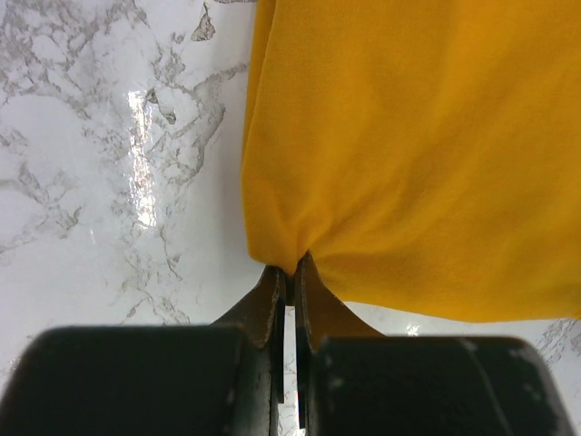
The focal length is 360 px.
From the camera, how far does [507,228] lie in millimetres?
154

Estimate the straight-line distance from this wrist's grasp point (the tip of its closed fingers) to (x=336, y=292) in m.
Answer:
0.024

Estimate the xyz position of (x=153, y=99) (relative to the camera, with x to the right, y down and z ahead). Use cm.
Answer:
(-4.9, -4.1, 12.2)

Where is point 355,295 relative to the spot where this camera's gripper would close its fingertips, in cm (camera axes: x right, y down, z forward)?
(2.8, 1.5, 0.7)

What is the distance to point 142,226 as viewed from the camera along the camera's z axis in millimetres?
137

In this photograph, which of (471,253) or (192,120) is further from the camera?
(471,253)

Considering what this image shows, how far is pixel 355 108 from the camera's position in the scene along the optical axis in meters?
0.129

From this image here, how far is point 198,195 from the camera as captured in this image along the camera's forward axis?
0.449 feet

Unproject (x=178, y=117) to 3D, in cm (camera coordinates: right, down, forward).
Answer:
(-4.2, -3.6, 12.6)

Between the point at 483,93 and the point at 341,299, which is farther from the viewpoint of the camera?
the point at 341,299

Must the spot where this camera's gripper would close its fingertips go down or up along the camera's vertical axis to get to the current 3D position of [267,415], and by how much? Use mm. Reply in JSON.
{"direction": "down", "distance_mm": 17}

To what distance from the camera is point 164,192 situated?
0.134 m

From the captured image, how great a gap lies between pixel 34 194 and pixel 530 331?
9.71 inches

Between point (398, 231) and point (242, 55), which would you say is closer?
point (242, 55)

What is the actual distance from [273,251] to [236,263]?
0.020 m

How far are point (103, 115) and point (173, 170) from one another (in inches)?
1.14

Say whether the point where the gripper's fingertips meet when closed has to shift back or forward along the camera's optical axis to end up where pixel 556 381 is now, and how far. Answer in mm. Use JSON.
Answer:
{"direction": "forward", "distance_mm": 68}

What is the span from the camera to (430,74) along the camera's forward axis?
0.127 m

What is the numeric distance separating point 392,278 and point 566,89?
10.0 centimetres

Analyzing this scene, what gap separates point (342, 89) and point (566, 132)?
3.75 inches

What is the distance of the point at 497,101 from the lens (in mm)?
135

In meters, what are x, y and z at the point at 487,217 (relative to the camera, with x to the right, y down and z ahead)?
(0.082, -0.001, 0.151)

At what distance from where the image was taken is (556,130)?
142 millimetres

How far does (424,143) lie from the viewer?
0.137 m

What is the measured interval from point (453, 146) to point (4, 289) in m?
0.183
